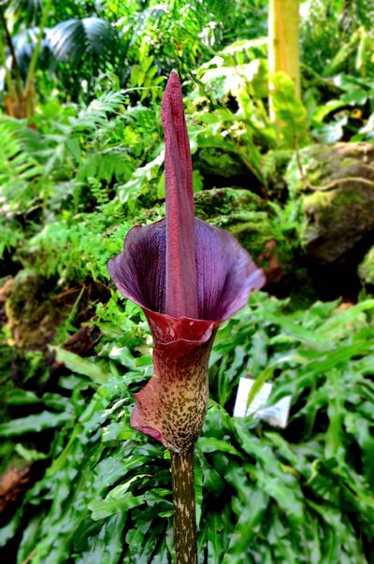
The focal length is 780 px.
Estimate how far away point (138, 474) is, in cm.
191.8
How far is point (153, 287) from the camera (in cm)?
126.0
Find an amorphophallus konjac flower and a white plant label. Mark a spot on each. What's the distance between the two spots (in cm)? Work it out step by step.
Amorphophallus konjac flower: at (180, 293), depth ≈ 117.7 cm
White plant label: at (258, 401), depth ≈ 232.2 cm
Gap in the image plane ≈ 40.5 cm
Depth gap = 232.2 - 117.7 = 114.5 cm
Distance = √(gap in the image plane² + depth gap²) = √(40.5² + 114.5²) = 121.5 cm
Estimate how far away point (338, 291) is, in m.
3.049
